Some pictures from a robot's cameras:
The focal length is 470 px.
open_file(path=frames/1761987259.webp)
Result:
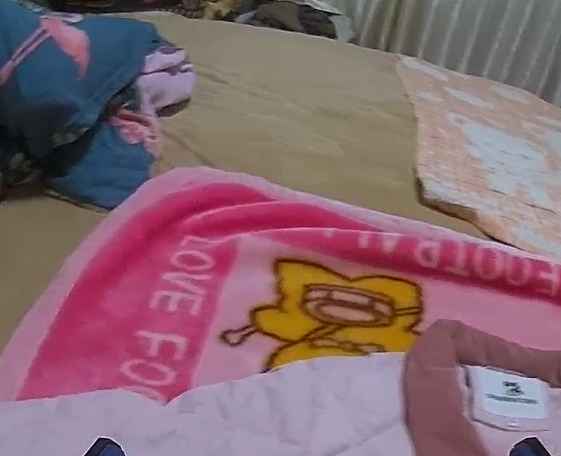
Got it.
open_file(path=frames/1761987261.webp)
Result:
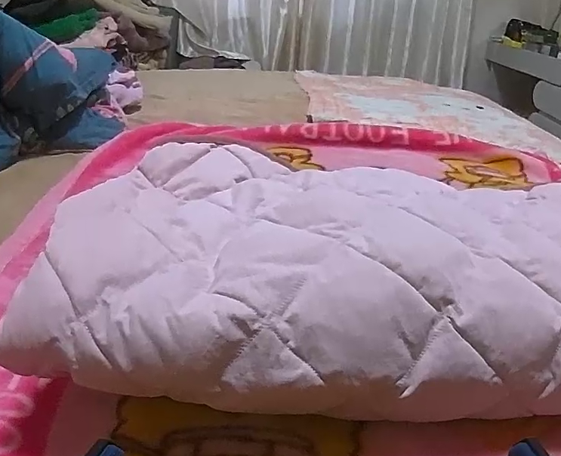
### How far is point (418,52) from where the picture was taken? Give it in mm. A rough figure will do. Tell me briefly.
Looks like 2774 mm.

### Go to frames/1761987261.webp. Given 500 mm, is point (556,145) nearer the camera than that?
no

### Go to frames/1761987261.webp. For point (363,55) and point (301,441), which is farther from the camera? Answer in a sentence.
The farther one is point (363,55).

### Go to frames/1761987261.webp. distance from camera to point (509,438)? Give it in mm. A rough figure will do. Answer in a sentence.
It's roughly 272 mm from the lens.

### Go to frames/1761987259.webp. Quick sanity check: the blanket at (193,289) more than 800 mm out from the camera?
no

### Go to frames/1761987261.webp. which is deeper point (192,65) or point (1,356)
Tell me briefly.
point (192,65)

